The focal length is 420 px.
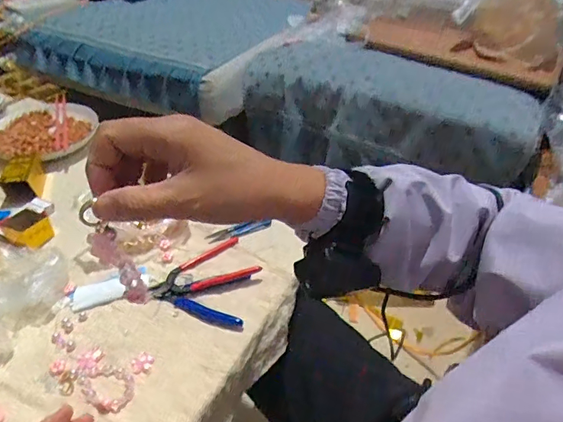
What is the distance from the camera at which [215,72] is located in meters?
1.20

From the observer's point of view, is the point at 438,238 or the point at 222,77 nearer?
the point at 438,238

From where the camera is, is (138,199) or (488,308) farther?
(488,308)

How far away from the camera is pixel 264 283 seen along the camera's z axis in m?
0.55

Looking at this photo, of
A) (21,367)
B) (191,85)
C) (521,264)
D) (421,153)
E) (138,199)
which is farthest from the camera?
(421,153)

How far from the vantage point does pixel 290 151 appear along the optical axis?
4.654ft

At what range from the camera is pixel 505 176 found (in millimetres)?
1125

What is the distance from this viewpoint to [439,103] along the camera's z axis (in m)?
1.19

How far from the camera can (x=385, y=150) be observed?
1.29 meters

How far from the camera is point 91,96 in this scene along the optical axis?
138.5 centimetres

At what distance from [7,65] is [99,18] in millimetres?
383

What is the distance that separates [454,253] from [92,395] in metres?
0.38

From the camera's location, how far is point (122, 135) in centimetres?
26.0

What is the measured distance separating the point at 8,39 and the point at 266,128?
99.4 cm

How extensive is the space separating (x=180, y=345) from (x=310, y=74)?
0.97m

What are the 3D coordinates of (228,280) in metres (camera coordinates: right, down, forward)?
(-0.068, 0.090, 0.548)

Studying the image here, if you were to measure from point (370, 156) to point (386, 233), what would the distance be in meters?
1.05

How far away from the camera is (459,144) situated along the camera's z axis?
1.25 m

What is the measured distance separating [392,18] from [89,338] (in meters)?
1.63

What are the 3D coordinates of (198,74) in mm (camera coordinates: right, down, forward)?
(-237, -387, 1177)

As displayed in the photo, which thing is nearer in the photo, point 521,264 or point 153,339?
point 521,264

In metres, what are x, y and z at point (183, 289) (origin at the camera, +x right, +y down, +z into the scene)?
(-0.124, 0.099, 0.535)

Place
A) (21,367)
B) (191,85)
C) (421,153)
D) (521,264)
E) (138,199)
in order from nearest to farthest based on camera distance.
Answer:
(138,199) < (521,264) < (21,367) < (191,85) < (421,153)
